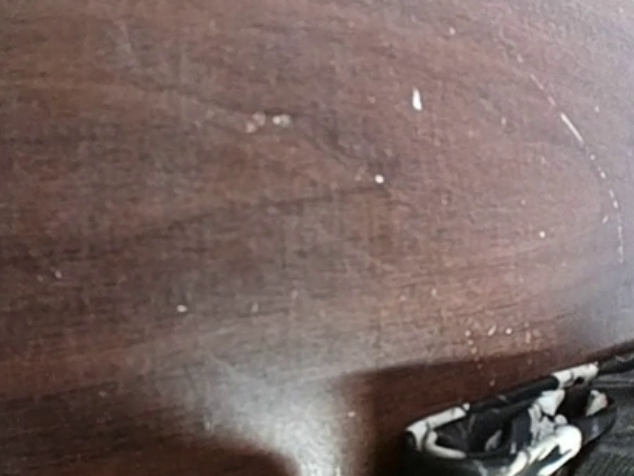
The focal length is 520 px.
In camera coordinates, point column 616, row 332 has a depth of 6 in.
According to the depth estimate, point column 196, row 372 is 3 in from the camera.
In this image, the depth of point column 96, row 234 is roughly 3 in.
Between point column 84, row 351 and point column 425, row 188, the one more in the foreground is point column 84, row 351.
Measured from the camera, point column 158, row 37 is 3 in away.
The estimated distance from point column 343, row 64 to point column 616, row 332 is 5 in.
